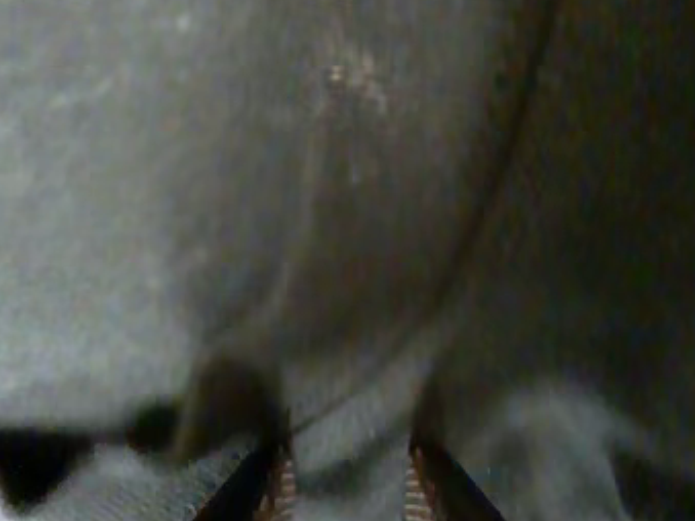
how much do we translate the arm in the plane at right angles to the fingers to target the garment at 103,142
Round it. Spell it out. three centimetres to the left, four centimetres up
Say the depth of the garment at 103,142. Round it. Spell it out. nine centimetres
